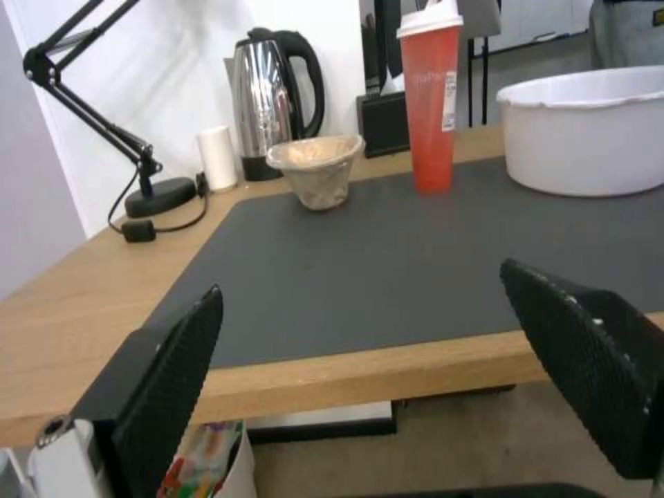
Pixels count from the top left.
Is point (317, 190) less than 86 centimetres out from the lens? True or false? True
So is the beige pulp bowl at (317, 169) further from the camera than 20 centimetres, would you say? True or false? True
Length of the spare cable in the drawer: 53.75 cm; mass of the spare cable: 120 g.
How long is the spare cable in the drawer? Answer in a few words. 53.75 cm
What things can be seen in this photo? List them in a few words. Lamp, kettle, bowl, red cup, white basin, dark mat, table
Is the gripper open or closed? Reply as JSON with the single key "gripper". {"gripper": "open"}
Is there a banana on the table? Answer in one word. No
